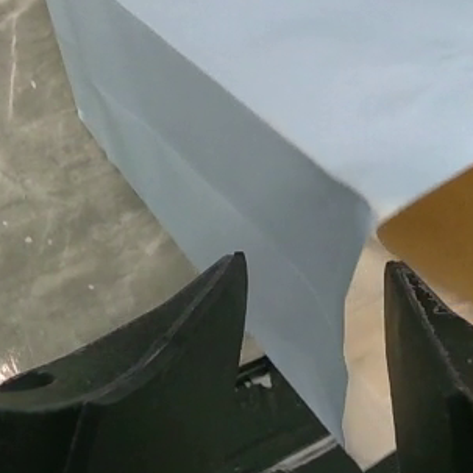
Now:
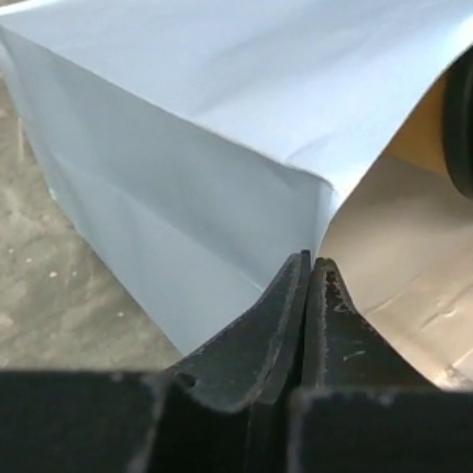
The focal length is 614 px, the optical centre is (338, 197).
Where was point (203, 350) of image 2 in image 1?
on the gripper
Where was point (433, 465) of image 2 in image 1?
on the gripper
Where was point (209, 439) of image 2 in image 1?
on the gripper
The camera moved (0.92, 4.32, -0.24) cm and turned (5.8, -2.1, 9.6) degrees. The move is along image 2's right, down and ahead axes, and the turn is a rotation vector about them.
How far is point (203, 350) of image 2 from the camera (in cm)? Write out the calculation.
Match in image 1: it moves with the camera, so can't triangulate
Depth ≈ 8.8 cm
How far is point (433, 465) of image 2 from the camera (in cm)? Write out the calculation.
Match in image 1: it moves with the camera, so can't triangulate
Depth ≈ 3.1 cm
